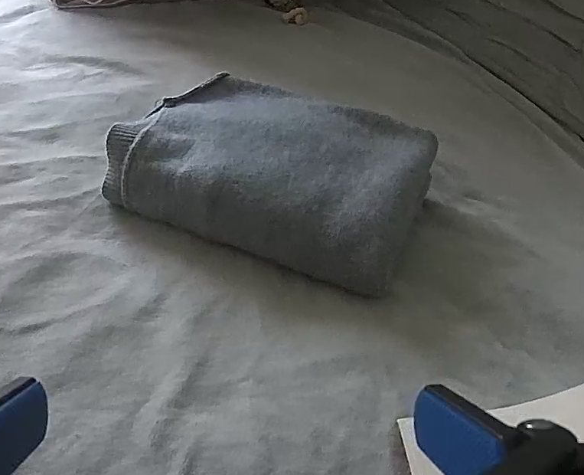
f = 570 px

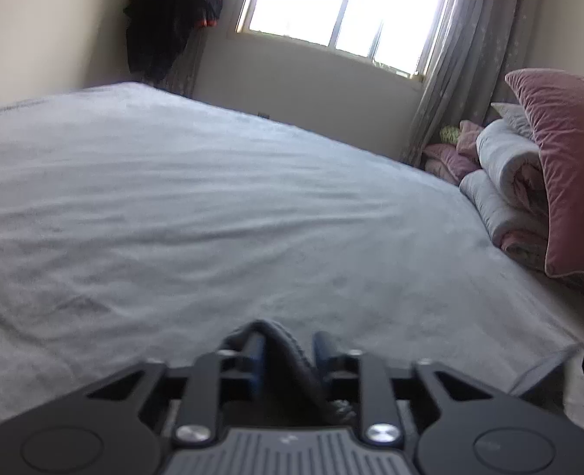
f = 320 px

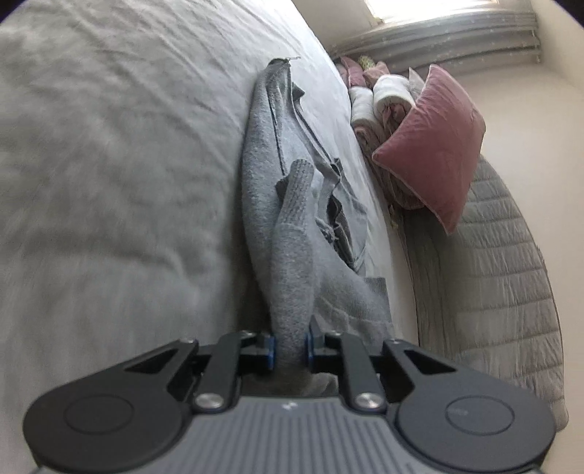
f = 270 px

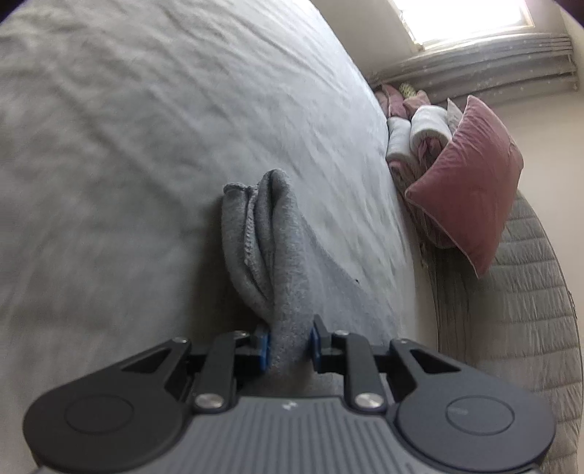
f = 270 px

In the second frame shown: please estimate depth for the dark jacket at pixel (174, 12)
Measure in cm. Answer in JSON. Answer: {"value_cm": 154.5}
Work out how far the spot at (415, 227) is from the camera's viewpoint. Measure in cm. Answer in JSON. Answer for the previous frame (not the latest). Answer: {"value_cm": 109.1}
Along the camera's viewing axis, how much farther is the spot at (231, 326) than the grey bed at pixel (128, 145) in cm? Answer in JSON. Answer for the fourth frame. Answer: {"value_cm": 4.3}
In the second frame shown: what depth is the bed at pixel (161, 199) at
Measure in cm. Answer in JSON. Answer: {"value_cm": 37.3}
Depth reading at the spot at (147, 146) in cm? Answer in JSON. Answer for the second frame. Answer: {"value_cm": 54.3}
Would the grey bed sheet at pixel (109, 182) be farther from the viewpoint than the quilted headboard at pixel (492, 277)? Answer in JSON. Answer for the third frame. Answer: {"value": false}
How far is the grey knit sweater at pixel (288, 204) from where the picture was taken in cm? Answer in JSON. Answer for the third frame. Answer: {"value_cm": 16.8}
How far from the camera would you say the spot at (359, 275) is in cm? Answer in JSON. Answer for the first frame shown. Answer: {"value_cm": 30.8}
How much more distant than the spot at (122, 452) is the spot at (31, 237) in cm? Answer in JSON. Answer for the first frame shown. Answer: {"value_cm": 10.7}
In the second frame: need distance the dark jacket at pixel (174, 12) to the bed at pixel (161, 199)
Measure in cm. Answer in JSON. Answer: {"value_cm": 187.2}
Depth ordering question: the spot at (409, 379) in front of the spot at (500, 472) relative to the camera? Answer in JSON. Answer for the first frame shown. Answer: {"value": false}
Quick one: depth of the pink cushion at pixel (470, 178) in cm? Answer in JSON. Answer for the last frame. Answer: {"value_cm": 69.6}
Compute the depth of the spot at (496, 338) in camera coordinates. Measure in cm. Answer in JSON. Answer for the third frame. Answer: {"value_cm": 71.2}
